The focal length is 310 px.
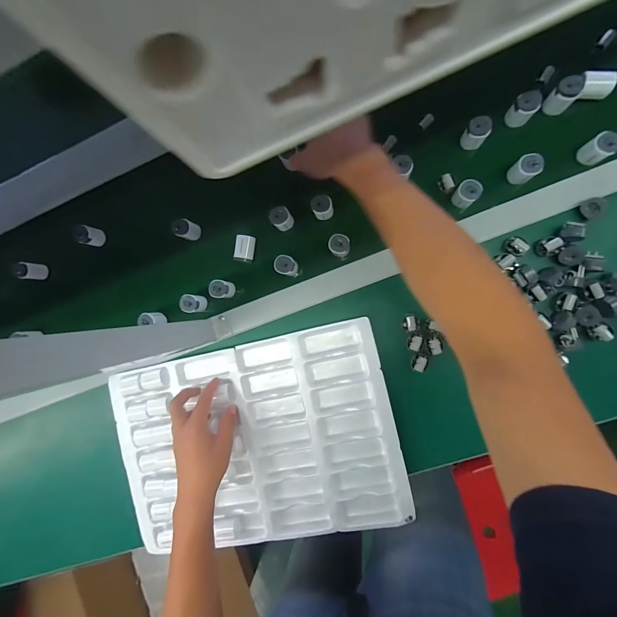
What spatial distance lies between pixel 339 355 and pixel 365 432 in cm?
13.0

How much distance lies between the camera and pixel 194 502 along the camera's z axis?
391 millimetres

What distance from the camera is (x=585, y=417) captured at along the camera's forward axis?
217mm

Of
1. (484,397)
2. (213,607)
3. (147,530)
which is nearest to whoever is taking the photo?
(484,397)

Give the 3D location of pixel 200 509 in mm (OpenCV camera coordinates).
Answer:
(-136, 254, 388)

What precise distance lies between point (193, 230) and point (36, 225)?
0.347 metres

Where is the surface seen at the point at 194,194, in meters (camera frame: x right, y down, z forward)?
(-0.196, -0.196, 0.527)

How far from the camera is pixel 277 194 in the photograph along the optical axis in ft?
1.634

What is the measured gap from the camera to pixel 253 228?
0.522 m

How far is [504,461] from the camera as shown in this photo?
0.222 metres

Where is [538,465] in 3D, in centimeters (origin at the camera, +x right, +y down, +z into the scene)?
(15.8, 10.8, 21.1)

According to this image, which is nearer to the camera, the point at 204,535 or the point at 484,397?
the point at 484,397

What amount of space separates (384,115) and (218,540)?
717 millimetres

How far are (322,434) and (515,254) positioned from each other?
1.269 feet

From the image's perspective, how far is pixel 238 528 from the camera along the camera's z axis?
0.513 m

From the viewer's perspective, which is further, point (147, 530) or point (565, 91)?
point (147, 530)

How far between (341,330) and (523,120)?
39.7 cm

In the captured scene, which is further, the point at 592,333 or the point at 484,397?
the point at 592,333

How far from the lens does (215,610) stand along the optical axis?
1.198ft

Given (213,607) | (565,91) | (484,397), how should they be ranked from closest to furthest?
(484,397)
(213,607)
(565,91)

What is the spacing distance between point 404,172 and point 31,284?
2.340ft

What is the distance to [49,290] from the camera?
59.5 centimetres

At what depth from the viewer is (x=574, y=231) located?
41.2 centimetres
